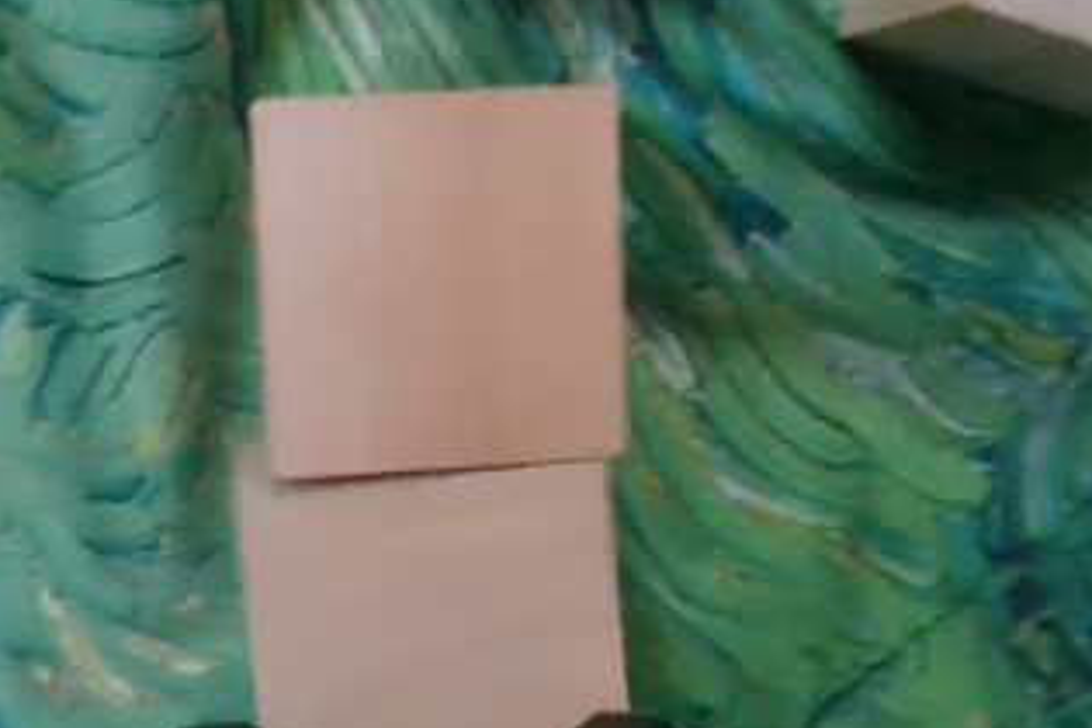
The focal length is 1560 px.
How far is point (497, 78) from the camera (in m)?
0.300
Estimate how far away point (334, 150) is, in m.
0.243
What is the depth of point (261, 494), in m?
0.246
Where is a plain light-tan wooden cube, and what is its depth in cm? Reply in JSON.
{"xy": [431, 608], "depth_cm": 25.0}
